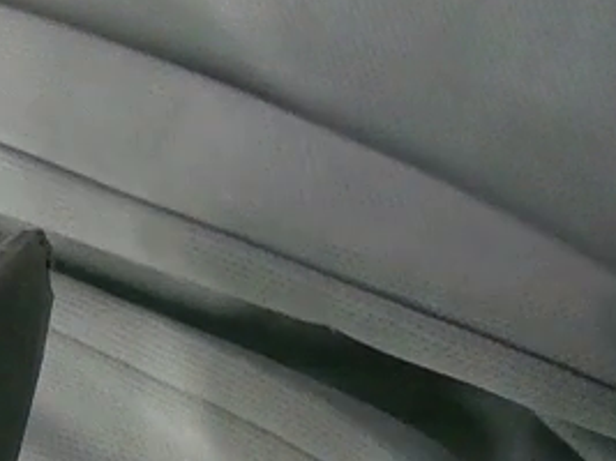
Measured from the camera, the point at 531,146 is 17.7 cm away.
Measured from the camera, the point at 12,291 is 13.5 cm away.
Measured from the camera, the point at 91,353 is 20.2 cm away.
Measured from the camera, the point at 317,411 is 18.9 cm away.
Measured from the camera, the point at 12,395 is 13.6 cm away.
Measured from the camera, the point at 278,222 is 18.3 cm away.
